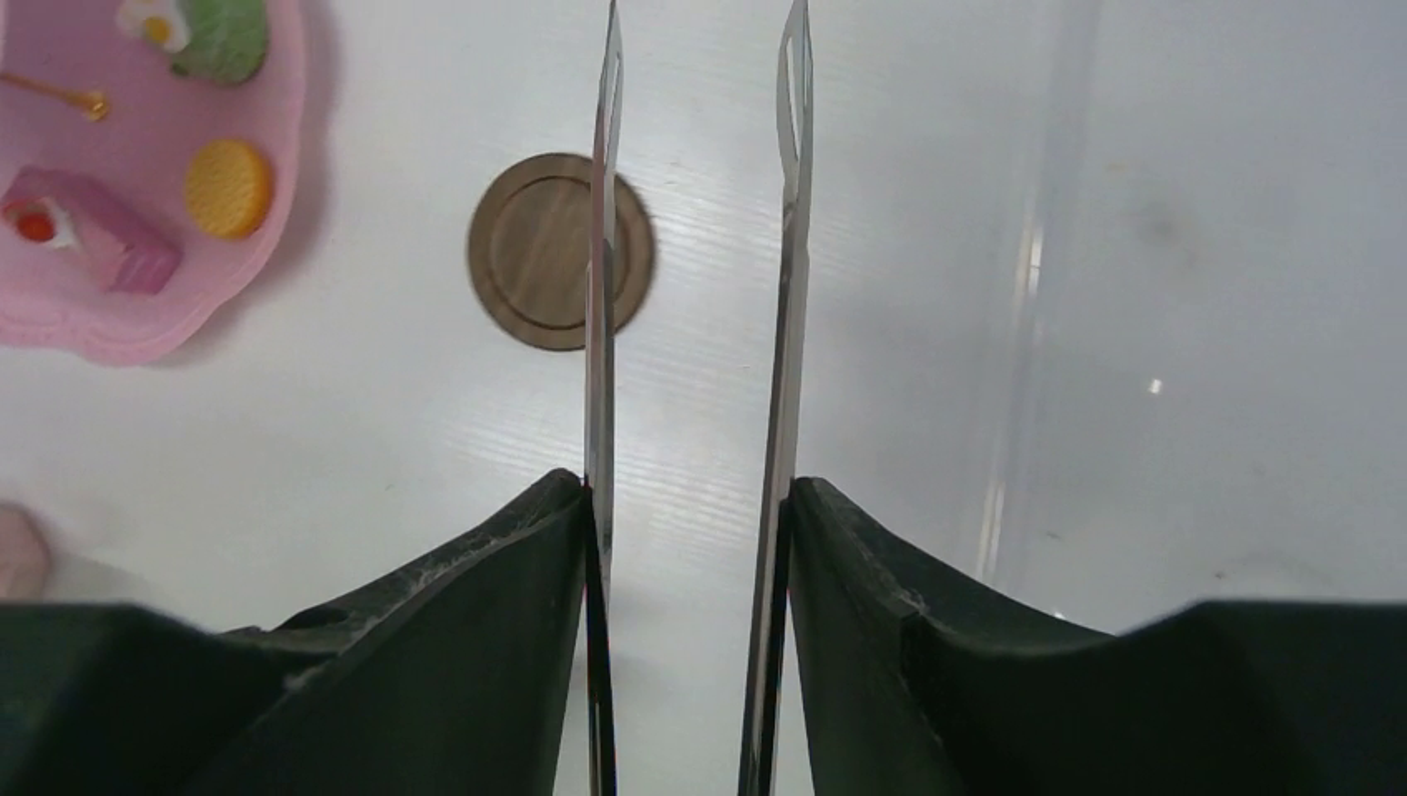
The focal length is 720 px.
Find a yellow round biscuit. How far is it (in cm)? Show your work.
Pixel: (231, 173)
Edge pixels: (228, 140), (228, 237)
Span in pixels = 237 − 140 = 97 px
Actual span ≈ 4.6 cm
Depth = focal length × actual span ÷ span in pixels = 720 × 4.6 ÷ 97 = 34.1 cm
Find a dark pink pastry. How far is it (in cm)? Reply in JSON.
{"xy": [60, 211], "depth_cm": 32.8}
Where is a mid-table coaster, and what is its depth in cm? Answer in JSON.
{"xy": [530, 223], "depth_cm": 32.9}
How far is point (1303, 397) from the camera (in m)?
0.29
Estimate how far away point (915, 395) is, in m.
0.32
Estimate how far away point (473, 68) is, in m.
0.33
